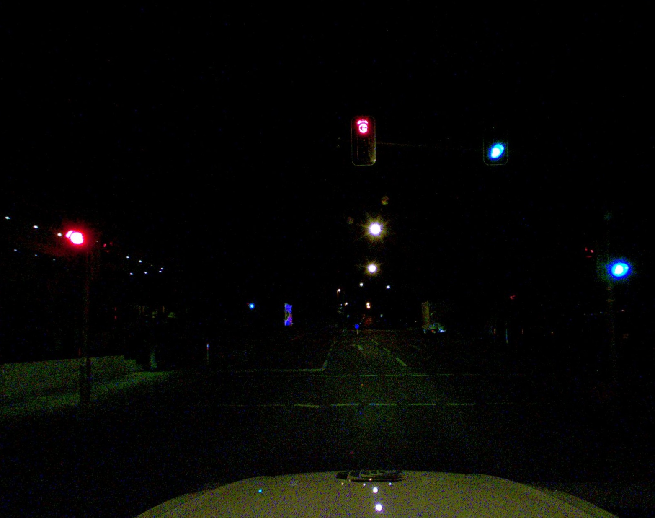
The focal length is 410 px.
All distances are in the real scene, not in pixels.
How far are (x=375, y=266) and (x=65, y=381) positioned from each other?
41404mm

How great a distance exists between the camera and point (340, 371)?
464 inches

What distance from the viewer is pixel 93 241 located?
848cm

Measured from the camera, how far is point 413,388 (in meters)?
8.57

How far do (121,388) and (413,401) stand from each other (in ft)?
21.5

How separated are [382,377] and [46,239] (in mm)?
8006

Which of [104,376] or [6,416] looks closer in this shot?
[6,416]

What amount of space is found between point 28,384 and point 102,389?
1247mm

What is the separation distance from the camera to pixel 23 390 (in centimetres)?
824

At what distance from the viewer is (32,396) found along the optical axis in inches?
327

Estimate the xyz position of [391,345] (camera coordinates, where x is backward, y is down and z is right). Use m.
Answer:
(-23.21, 5.00, 3.92)

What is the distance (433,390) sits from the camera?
8356 mm

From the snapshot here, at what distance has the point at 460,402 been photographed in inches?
274

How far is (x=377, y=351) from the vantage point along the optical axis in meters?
19.1

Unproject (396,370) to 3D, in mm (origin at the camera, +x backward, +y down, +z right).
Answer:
(-11768, 3292, 2150)

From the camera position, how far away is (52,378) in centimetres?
895

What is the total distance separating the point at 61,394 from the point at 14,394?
2.47 feet

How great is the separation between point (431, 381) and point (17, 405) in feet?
27.3

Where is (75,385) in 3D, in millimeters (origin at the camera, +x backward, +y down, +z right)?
(-9497, 2853, -5655)
